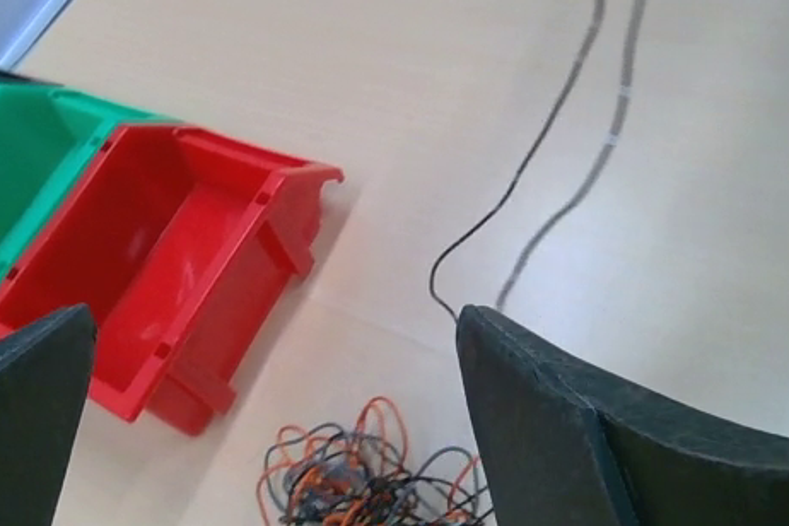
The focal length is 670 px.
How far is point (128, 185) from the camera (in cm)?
40.2
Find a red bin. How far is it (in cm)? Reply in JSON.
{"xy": [187, 226], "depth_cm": 43.9}
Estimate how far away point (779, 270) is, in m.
0.321
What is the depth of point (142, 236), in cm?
42.6
